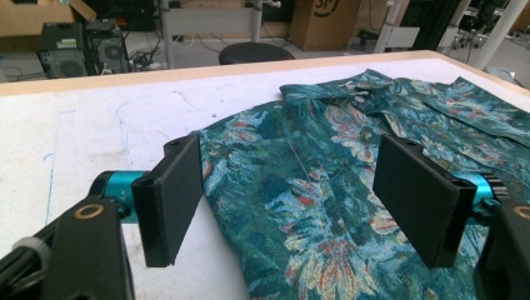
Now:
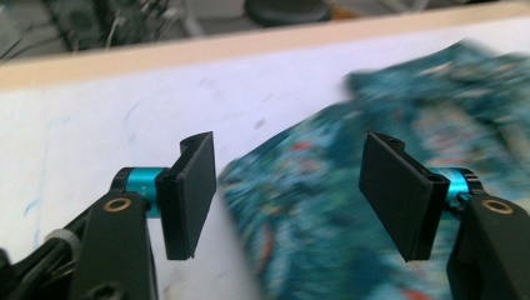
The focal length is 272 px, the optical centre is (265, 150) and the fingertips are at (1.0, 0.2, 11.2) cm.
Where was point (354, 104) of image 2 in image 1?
[280, 101]
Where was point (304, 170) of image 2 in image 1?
[243, 138]
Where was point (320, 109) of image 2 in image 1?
[257, 104]
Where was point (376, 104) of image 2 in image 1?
[297, 100]
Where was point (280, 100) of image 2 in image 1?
[231, 102]
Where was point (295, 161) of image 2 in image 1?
[237, 132]
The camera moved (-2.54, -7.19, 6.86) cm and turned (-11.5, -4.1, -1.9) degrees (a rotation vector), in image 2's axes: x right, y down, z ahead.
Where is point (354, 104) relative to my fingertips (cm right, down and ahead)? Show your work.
In image 1: (280, 101)
Lens distortion: small
With the camera's turn undone = (280, 101) rotated by (11.5, 4.1, 1.9) degrees = (304, 42)
Disparity in y = 42 - 104 = -62 px
Pixels from centre = 42 - 150 = -108 px
Depth = (focal length × move down - pixels from centre × move ahead) / disparity = (272 × (-7.19) - (-108) × 6.86) / (-62) = (-1955.68 - (-740.88)) / (-62) = -1214.8 / (-62) = 19.6 cm
Right of the camera = (x - centre x) × depth / focal length = (354 - 265) × 19.6 / 272 = 6.4 cm
Down from the camera = (y - centre y) × depth / focal length = (104 - 150) × 19.6 / 272 = -3.3 cm
From the fingertips = (right, down, depth) - fingertips = (6.4, -3.3, 19.6) - (1.0, 0.2, 11.2) = (5.4, -3.5, 8.4) cm
Would closing now pinch that exact spot? no
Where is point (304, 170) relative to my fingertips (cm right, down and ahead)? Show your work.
In image 1: (243, 138)
Lens distortion: small
With the camera's turn undone = (243, 138) rotated by (11.5, 4.1, 1.9) degrees = (264, 82)
Disparity in y = 82 - 170 = -88 px
Pixels from centre = 82 - 150 = -68 px
Depth = (focal length × move down - pixels from centre × move ahead) / disparity = (272 × (-7.19) - (-68) × 6.86) / (-88) = (-1955.68 - (-466.48)) / (-88) = -1489.2 / (-88) = 16.9 cm
Right of the camera = (x - centre x) × depth / focal length = (304 - 265) × 16.9 / 272 = 2.4 cm
Down from the camera = (y - centre y) × depth / focal length = (170 - 150) × 16.9 / 272 = 1.2 cm
From the fingertips = (right, down, depth) - fingertips = (2.4, 1.2, 16.9) - (1.0, 0.2, 11.2) = (1.4, 1.0, 5.7) cm
Would closing now pinch that exact spot? no
